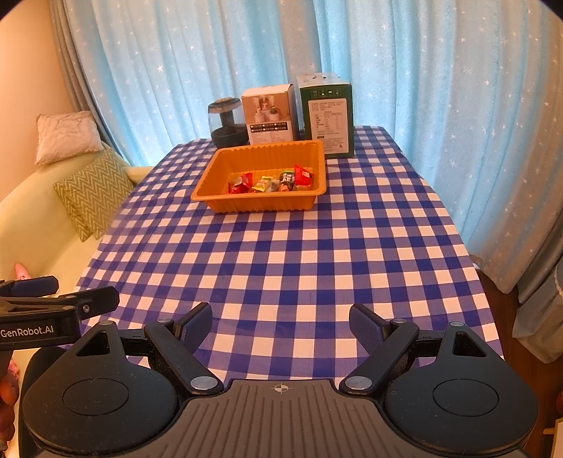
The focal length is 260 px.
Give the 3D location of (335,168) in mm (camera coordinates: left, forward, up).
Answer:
(-136, 630, 188)

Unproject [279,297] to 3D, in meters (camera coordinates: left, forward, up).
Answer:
(0.002, 0.397, -0.082)

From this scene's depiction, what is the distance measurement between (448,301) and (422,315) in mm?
52

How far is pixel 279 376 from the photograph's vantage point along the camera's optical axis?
0.306 metres

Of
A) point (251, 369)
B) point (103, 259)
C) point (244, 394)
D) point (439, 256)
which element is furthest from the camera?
point (103, 259)

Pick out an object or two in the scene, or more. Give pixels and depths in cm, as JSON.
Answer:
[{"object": "orange tray", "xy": [210, 175], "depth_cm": 58.9}, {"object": "blue-and-white checked table", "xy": [299, 254], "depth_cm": 45.5}]

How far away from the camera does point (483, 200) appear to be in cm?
87.0

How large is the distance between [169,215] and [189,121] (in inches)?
30.74

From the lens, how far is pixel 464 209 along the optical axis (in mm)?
908

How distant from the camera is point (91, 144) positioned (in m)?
1.157

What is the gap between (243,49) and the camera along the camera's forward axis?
0.800m

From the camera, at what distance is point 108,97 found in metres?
1.118

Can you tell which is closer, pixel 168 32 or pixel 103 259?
pixel 103 259

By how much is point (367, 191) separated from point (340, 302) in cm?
28.9

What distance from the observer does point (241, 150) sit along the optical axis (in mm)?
639

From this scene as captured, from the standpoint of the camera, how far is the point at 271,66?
2.883ft

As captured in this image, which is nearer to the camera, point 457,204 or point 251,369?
point 251,369

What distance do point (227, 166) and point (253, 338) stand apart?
46.8 cm
